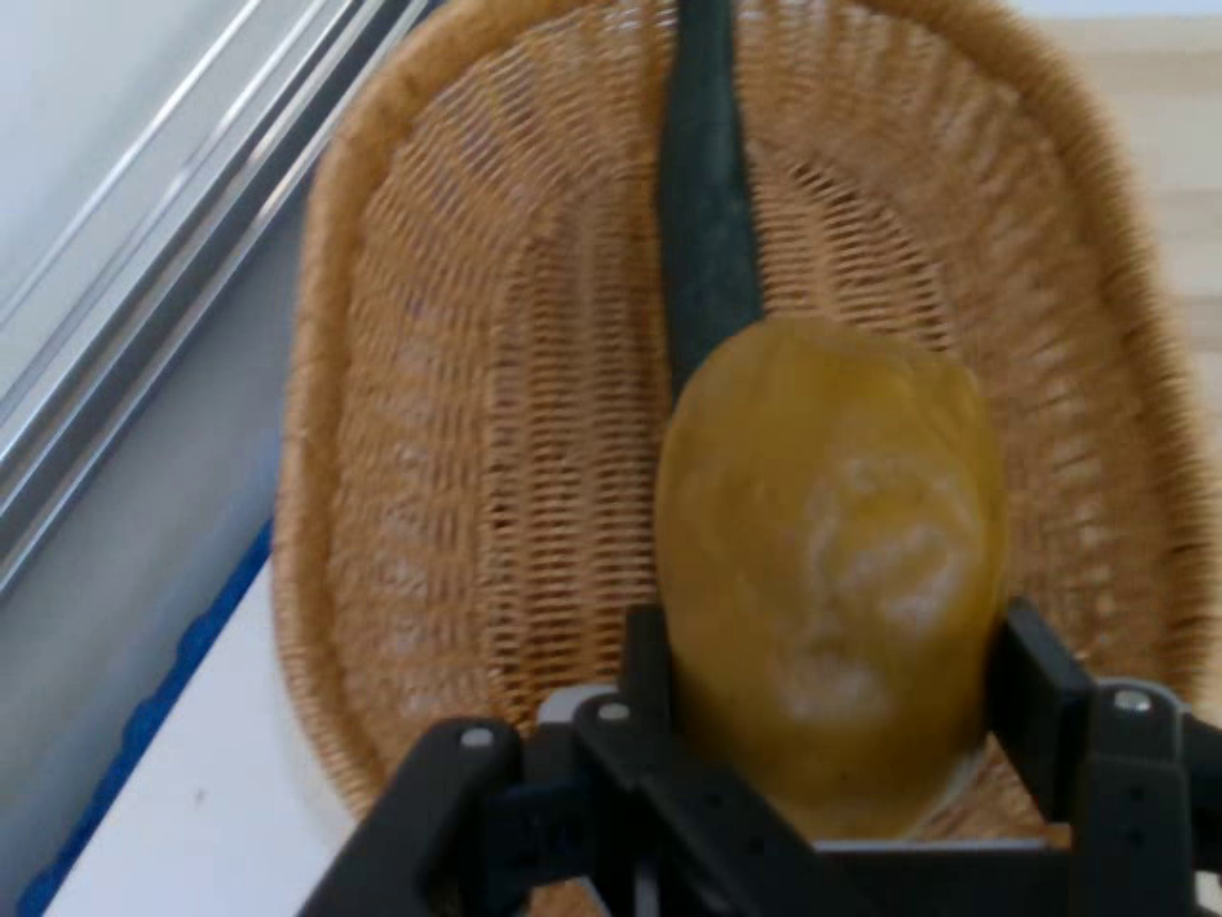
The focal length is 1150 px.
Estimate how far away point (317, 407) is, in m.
0.375
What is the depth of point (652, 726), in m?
0.129
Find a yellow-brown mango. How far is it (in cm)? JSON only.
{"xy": [835, 593], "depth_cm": 14.8}
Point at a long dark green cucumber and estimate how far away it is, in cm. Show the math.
Location: (707, 211)
Opposite edges: (658, 204), (751, 195)
Apparent size = sqrt((751 - 658)**2 + (204 - 195)**2) = 93 px
Actual size ~ 3.2 cm
Distance = focal length * actual size / apparent size = 1150 * 3.2 / 93 = 39.6 cm
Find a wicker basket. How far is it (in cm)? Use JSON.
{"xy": [438, 476], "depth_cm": 40.2}
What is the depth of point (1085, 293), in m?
0.374
